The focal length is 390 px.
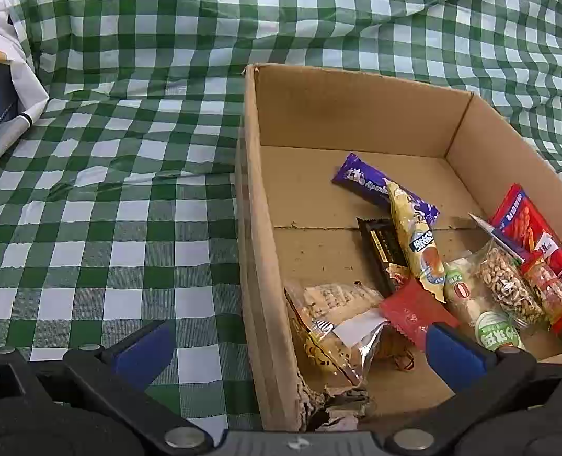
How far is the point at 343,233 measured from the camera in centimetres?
35.5

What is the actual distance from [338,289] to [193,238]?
6.78 inches

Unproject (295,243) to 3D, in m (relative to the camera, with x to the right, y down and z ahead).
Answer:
(0.013, 0.014, 0.340)

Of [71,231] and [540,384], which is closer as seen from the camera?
[540,384]

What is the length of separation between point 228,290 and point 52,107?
40.5 centimetres

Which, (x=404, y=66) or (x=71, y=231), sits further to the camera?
(x=404, y=66)

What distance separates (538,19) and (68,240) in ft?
2.90

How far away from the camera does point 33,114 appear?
400 mm

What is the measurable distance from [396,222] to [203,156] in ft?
0.80

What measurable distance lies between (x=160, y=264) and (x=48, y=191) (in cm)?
17.0

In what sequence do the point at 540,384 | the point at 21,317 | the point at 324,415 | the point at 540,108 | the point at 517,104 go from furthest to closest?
1. the point at 540,108
2. the point at 517,104
3. the point at 21,317
4. the point at 324,415
5. the point at 540,384

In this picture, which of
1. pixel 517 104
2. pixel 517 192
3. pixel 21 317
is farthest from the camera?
pixel 517 104

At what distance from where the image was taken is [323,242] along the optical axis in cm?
34.5

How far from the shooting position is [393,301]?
9.79 inches

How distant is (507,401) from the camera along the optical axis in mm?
68

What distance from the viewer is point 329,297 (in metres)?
0.24

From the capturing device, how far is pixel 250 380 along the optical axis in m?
0.27

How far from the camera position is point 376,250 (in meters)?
0.32

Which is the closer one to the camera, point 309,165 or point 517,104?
point 309,165

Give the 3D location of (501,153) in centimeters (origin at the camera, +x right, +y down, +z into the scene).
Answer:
(24.0, -8.3, 37.3)

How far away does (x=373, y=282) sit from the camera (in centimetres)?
31.8

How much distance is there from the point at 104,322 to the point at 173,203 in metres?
0.15

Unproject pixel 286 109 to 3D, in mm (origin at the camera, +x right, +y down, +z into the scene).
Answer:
(5, -127, 406)
